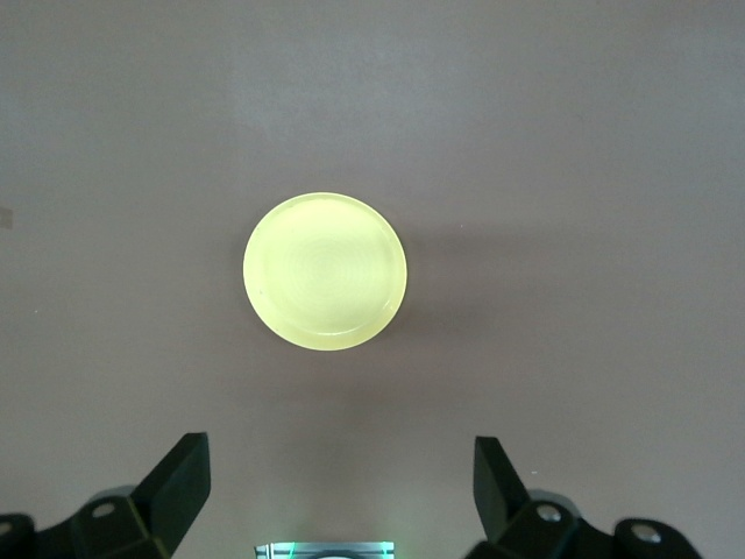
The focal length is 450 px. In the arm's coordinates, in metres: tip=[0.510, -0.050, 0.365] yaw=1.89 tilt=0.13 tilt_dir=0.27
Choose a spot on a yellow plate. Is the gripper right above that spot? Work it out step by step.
Yellow plate: pixel (324, 262)
Where the gripper would land: (364, 255)
Offset right in the image: about -0.047 m
Offset up in the image: about -0.009 m
Image right, in the arm's axes = (cos(yaw), sin(yaw)) = (cos(1.89), sin(1.89)) = (-0.314, 0.949)
Image up, in the arm's axes = (-sin(yaw), cos(yaw)) = (-0.949, -0.314)
Move = offset right * image right + offset up * image up = -0.047 * (-0.314, 0.949) + (-0.009) * (-0.949, -0.314) = (0.023, -0.042) m
Goal = tip + move = (0.510, -0.050) + (0.023, -0.042) = (0.533, -0.092) m
Distance to move = sqrt(0.023^2 + (-0.042)^2) = 0.048 m
Lined up (within 0.02 m)? 0.048 >= 0.02, so no
